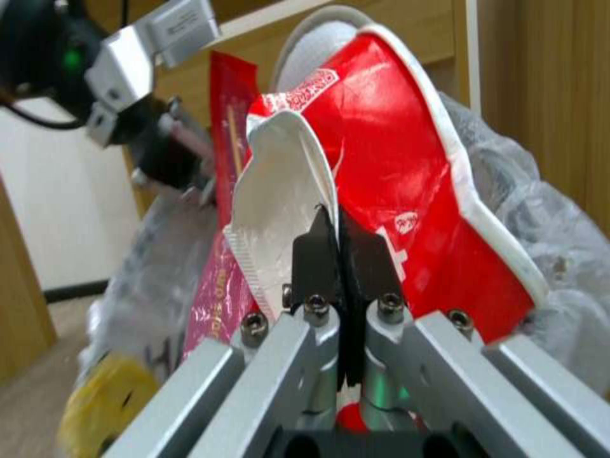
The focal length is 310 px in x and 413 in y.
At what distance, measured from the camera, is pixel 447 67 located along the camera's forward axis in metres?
0.419

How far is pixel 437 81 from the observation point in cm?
42.6

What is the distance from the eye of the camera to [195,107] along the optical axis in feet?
1.637

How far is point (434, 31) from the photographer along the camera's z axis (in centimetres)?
41.1

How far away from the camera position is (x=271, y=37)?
450mm
